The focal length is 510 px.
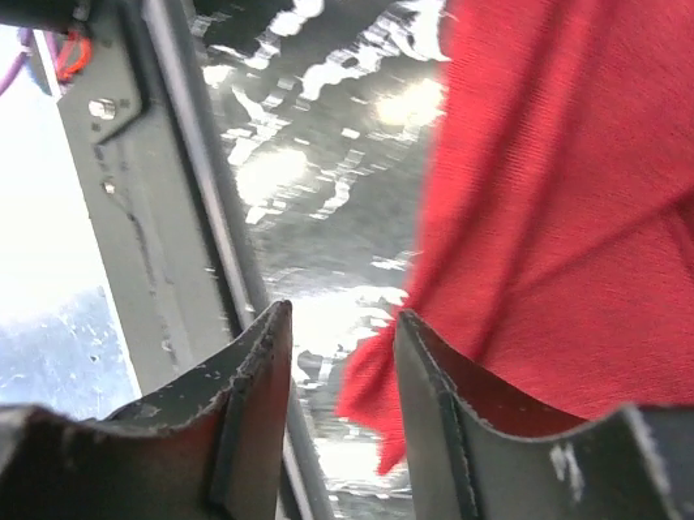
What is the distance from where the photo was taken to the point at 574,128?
0.164 m

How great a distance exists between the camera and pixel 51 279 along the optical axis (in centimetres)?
44.3

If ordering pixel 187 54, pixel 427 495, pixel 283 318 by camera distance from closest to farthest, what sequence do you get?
pixel 427 495, pixel 283 318, pixel 187 54

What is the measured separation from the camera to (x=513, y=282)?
0.181 m

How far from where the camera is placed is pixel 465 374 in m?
0.092

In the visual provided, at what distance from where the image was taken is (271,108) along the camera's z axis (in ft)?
0.859

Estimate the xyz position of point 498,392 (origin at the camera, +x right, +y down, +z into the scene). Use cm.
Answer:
(2.5, 2.2, 8.4)

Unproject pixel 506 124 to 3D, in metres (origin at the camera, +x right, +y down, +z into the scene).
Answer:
(0.053, -0.045, 0.168)

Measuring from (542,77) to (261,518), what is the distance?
15.1 centimetres

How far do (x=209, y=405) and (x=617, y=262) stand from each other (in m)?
0.147

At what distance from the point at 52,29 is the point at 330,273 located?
0.809ft

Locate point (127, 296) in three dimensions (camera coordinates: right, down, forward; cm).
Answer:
(-16.0, 2.7, 37.0)

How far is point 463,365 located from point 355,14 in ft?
0.594

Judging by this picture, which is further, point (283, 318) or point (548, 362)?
point (548, 362)

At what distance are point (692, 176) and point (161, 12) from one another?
0.289m

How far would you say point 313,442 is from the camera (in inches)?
11.43

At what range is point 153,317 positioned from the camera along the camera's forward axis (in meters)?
0.355

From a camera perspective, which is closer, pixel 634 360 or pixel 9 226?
pixel 634 360

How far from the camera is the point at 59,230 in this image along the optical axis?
1.371 ft

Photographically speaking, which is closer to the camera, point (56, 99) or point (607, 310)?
point (607, 310)

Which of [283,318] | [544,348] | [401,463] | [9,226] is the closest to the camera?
[283,318]

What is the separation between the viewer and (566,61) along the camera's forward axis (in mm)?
167

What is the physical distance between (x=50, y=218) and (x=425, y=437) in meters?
0.430
